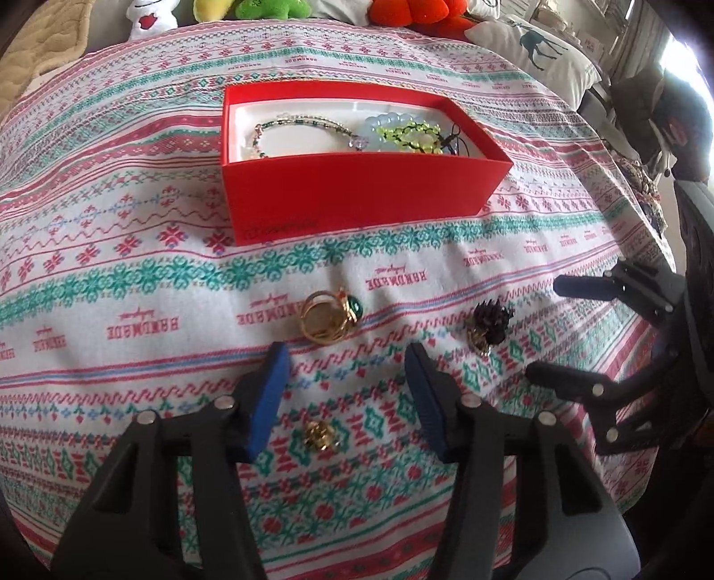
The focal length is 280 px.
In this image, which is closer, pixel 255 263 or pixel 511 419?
pixel 511 419

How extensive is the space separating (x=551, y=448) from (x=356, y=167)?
131 millimetres

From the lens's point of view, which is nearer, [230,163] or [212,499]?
[212,499]

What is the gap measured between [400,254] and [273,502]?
0.14 meters

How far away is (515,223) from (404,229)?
0.11 metres

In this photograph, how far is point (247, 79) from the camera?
0.20 meters

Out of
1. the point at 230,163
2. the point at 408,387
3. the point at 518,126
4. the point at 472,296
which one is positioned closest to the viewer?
the point at 230,163

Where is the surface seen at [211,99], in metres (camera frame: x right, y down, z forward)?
(-0.121, -0.165, 0.187)

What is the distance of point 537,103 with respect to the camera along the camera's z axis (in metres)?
0.33

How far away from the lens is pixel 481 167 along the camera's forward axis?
0.14m

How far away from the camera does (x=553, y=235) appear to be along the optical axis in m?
0.21

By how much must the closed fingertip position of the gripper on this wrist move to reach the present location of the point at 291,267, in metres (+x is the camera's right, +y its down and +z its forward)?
(-0.027, -0.042, 0.009)

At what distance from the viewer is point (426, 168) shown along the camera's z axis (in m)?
0.13

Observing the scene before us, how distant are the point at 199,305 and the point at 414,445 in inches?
4.66

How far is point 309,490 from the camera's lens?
0.09 m

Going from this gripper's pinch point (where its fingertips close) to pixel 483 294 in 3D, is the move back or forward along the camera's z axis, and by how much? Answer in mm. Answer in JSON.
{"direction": "forward", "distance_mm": 27}

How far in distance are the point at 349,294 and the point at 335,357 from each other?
0.03 m

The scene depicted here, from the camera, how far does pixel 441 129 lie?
17.3cm

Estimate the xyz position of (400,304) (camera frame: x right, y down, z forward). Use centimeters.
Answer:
(2.9, 1.2, 13.9)

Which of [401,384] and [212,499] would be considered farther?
[401,384]

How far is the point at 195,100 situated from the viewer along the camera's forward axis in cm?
17.6

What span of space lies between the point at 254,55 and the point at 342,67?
0.379 feet

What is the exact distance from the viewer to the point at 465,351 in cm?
13.3

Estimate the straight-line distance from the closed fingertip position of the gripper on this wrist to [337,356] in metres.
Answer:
0.006

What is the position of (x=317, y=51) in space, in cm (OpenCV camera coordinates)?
(-3.6, -30.0, 26.5)

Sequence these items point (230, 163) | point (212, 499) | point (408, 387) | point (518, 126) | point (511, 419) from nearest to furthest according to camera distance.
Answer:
point (212, 499)
point (511, 419)
point (230, 163)
point (408, 387)
point (518, 126)

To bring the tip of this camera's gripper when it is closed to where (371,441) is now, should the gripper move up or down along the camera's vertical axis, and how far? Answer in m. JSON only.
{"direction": "down", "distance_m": 0.036}
